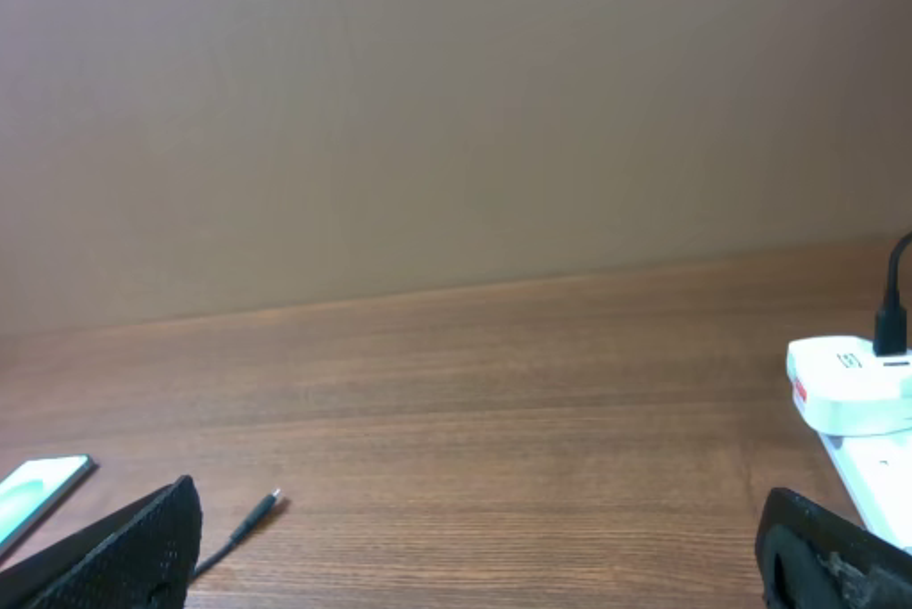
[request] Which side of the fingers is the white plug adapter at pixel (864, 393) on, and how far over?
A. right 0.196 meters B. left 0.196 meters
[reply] A. right 0.196 meters
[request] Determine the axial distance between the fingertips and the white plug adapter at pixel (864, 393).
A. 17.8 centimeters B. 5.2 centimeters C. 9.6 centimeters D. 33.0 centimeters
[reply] A. 17.8 centimeters
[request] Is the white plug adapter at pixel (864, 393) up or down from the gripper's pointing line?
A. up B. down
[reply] B. down
